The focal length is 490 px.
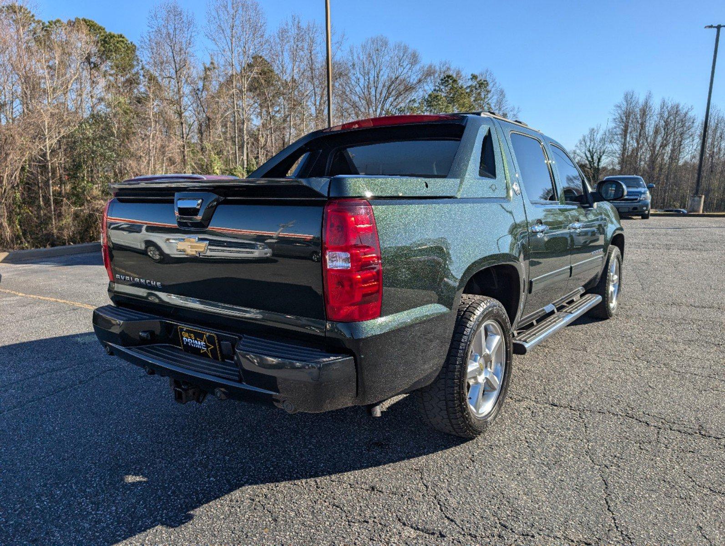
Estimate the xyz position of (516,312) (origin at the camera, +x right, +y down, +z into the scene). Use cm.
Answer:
(107, 28, 339)

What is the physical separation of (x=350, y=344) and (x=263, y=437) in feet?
4.10

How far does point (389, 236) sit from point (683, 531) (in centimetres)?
180

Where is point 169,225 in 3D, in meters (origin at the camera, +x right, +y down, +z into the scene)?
(-1.05, -0.26, 2.66)

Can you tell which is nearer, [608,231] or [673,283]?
[608,231]

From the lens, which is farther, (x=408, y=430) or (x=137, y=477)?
(x=408, y=430)

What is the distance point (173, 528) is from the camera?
221cm

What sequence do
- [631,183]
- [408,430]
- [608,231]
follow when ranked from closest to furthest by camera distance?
[408,430], [608,231], [631,183]

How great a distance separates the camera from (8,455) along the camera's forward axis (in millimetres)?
2844

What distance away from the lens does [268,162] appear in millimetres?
4016

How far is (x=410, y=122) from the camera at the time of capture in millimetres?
3377

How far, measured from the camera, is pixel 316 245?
82.9 inches

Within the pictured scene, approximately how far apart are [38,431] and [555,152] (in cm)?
452

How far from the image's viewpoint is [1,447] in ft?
9.64

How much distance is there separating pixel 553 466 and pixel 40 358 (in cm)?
438

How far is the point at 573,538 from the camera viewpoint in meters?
2.09

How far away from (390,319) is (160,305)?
1422mm

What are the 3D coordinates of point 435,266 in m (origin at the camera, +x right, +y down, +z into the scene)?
(0.36, -0.03, 2.46)

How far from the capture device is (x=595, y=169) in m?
35.2

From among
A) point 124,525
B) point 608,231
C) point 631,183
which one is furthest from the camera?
point 631,183

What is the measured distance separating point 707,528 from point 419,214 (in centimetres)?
187

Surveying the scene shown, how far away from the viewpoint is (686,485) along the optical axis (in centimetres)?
244

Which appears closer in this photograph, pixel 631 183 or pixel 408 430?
pixel 408 430
